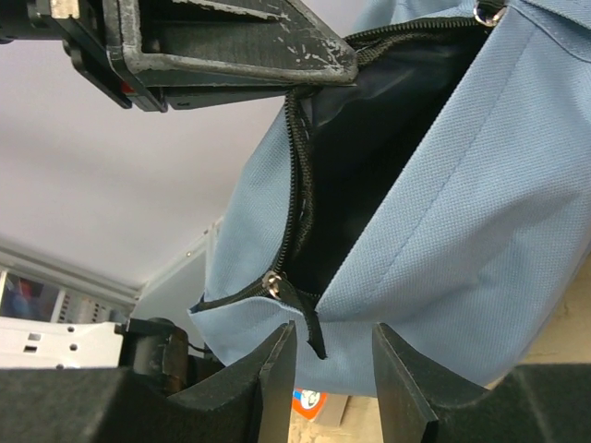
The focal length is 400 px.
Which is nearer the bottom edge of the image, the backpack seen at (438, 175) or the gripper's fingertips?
The gripper's fingertips.

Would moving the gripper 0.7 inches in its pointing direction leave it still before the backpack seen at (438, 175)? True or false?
True.

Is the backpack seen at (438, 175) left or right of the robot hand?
right

